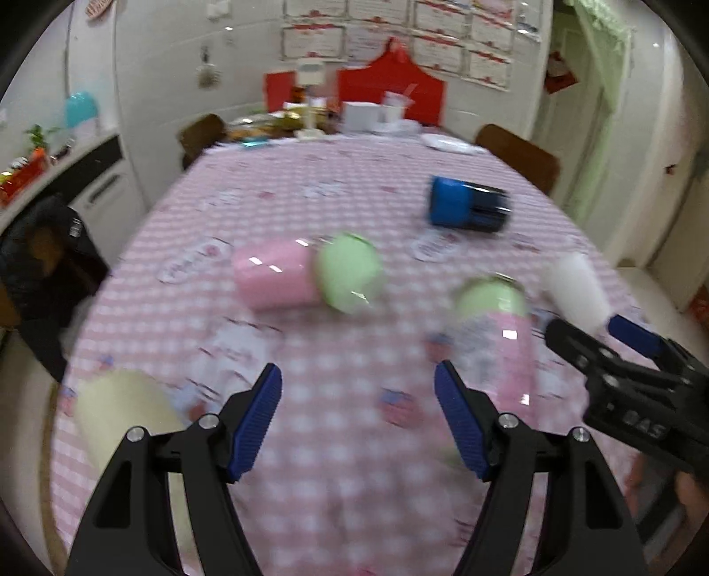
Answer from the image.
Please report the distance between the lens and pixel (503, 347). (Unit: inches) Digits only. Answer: 6
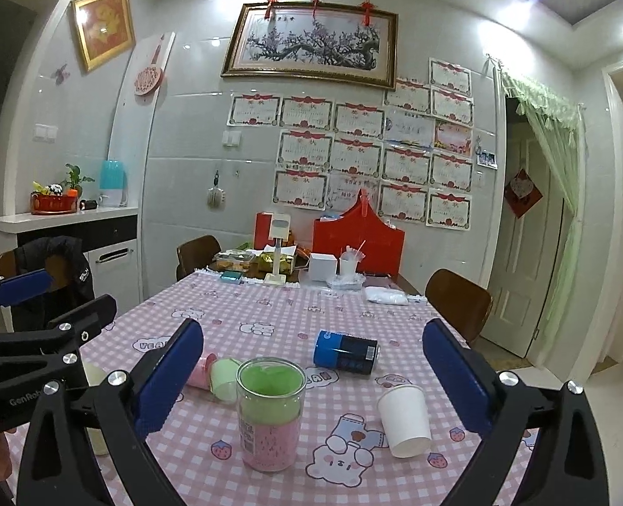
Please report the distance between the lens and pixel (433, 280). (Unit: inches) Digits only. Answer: 44
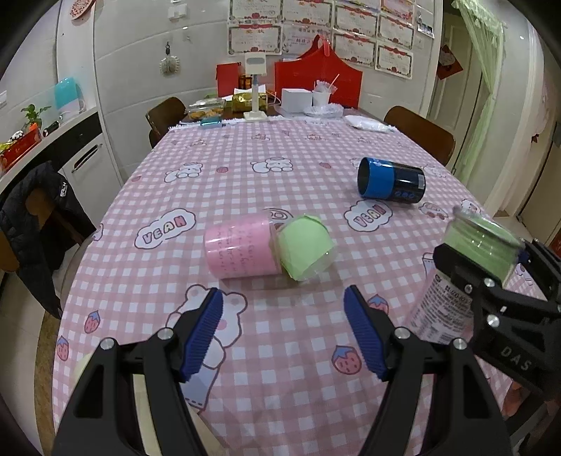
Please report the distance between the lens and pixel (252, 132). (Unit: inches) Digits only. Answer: 21
